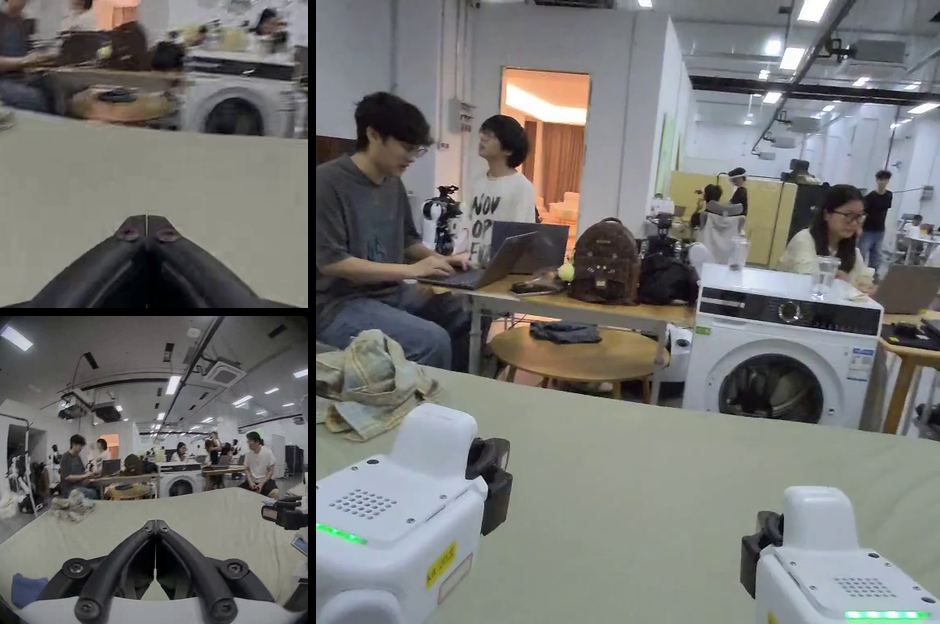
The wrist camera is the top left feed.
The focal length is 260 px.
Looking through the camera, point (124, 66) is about 4.5 feet away.
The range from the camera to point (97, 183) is 2.1 feet.
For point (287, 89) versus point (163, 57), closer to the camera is point (287, 89).
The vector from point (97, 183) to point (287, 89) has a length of 3.5 feet.
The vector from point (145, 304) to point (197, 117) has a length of 4.4 feet.
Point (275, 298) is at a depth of 1.1 feet.
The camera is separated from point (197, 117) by 4.5 feet.
